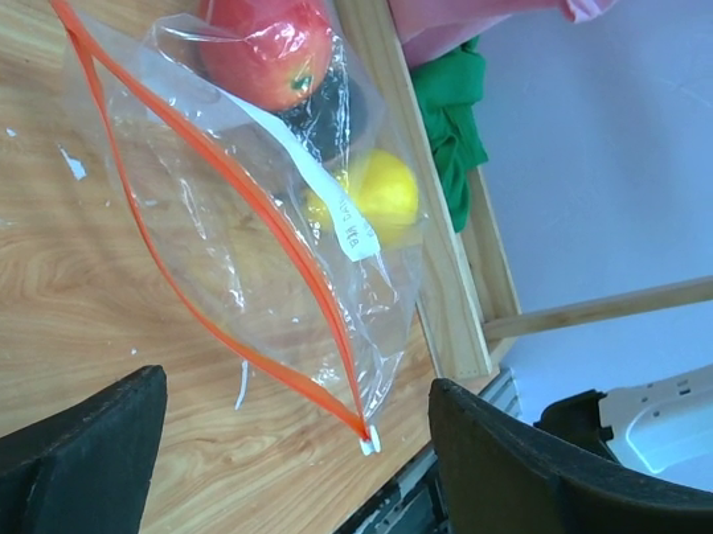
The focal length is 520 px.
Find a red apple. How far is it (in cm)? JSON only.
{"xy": [270, 62], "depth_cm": 28.4}
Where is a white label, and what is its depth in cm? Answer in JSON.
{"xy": [356, 234], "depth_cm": 24.7}
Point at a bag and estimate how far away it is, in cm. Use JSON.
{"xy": [332, 307], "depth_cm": 22.7}
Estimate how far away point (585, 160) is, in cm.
70.5
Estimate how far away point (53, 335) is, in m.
0.20
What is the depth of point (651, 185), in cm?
67.1
